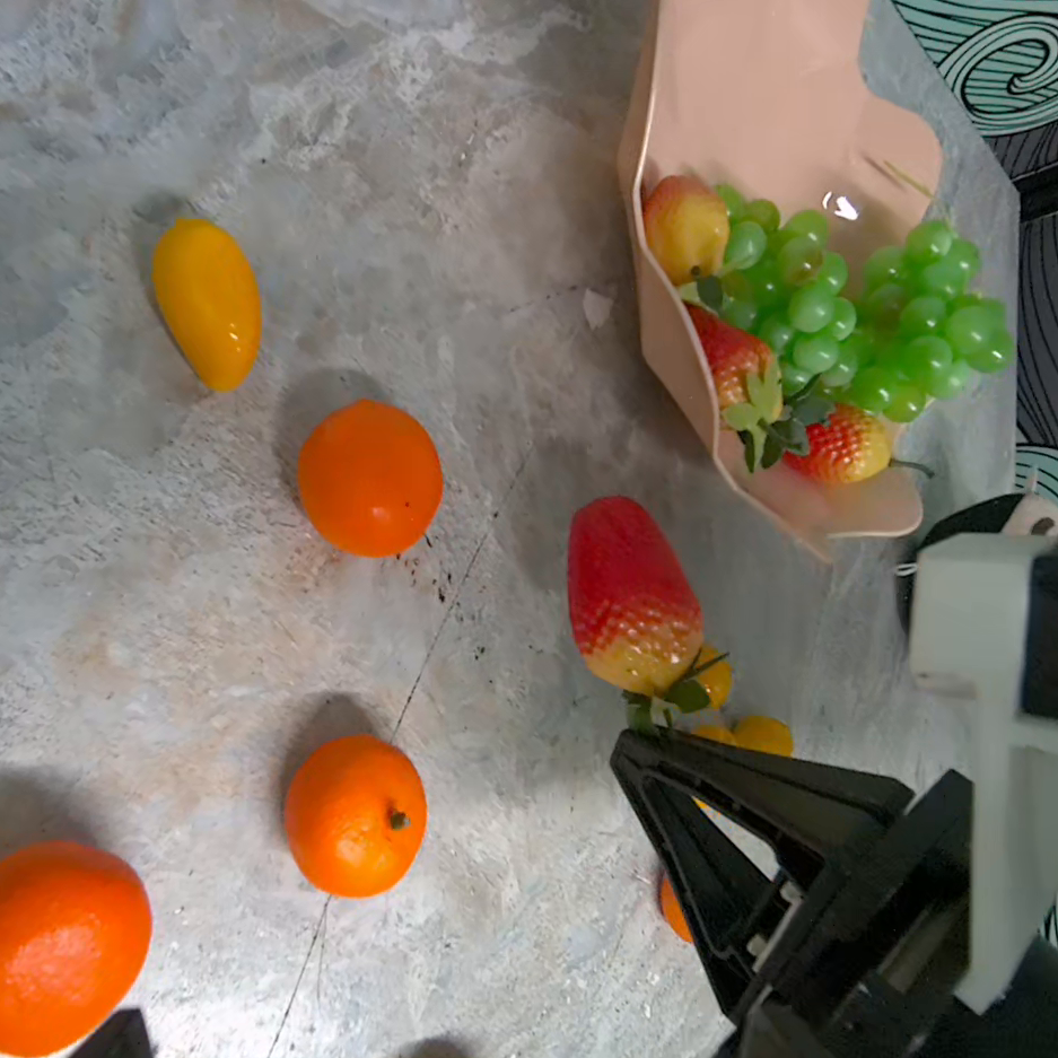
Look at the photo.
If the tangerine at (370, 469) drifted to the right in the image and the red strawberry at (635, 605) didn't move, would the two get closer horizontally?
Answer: Yes.
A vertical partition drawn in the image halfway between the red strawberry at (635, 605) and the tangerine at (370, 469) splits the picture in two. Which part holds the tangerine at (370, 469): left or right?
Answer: Left.
